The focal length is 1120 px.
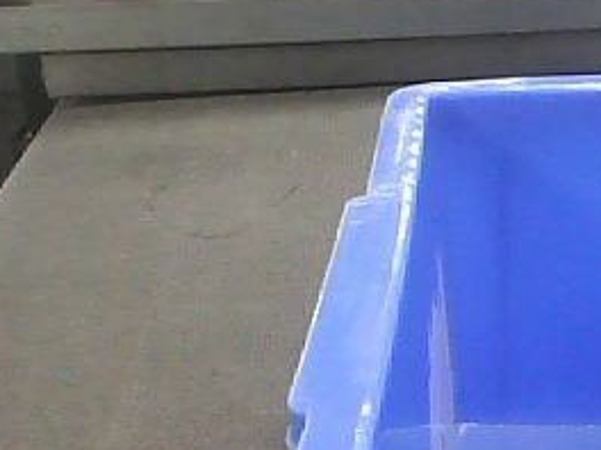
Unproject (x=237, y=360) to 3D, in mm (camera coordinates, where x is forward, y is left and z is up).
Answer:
(624, 34, -75)

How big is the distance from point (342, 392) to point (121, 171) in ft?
2.00

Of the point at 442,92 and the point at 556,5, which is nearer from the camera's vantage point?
the point at 442,92

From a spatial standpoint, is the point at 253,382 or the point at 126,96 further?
the point at 126,96

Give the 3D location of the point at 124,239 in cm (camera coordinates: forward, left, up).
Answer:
(77.6, 11.8, -1.1)

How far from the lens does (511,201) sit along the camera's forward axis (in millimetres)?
477

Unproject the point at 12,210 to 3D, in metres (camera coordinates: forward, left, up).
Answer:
(0.835, 0.204, 0.010)

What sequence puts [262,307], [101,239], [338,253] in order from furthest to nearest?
[101,239] > [262,307] > [338,253]

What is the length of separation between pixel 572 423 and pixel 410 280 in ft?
0.66

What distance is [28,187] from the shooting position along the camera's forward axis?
34.03 inches

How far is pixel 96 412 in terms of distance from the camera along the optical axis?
0.59m

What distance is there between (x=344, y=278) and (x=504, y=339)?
0.19 m

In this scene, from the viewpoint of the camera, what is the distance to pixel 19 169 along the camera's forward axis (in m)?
0.90

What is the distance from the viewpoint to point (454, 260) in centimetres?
49.0

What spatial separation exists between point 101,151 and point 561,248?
512 millimetres

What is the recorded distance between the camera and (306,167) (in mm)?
851

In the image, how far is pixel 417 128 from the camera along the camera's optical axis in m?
0.43

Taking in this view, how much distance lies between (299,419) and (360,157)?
574 millimetres

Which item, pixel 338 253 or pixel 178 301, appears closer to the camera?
pixel 338 253

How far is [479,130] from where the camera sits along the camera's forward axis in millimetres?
465

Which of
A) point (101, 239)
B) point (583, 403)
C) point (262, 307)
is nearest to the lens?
point (583, 403)

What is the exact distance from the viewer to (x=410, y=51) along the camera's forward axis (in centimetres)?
97.3

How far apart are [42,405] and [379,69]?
0.49 metres
